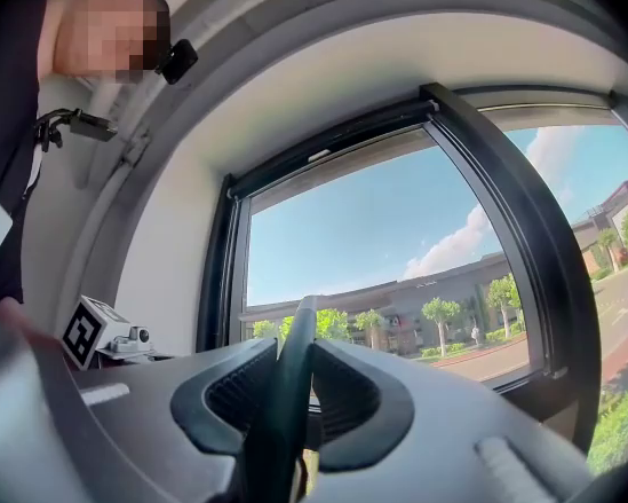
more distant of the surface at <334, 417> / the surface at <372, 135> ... surface at <372, 135>
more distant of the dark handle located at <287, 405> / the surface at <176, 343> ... surface at <176, 343>
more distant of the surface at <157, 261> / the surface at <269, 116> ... surface at <269, 116>
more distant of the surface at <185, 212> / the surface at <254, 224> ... surface at <254, 224>
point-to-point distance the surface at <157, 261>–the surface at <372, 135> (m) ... 0.754
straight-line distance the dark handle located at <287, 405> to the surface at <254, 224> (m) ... 0.750
